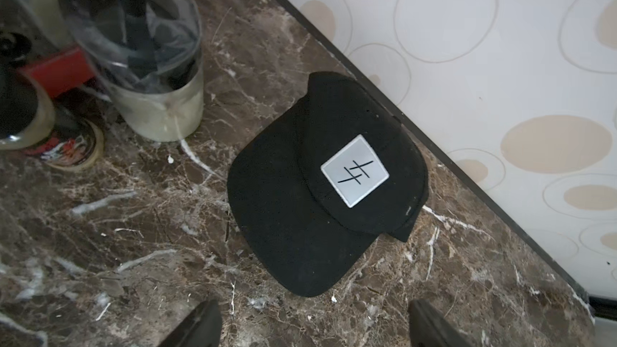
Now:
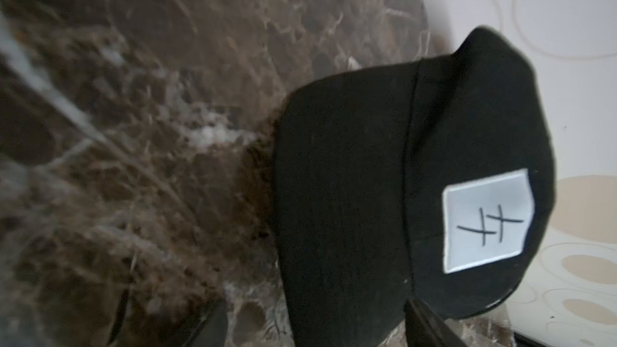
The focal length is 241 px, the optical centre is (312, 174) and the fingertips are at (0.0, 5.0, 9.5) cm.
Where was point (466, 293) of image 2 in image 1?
[378, 212]
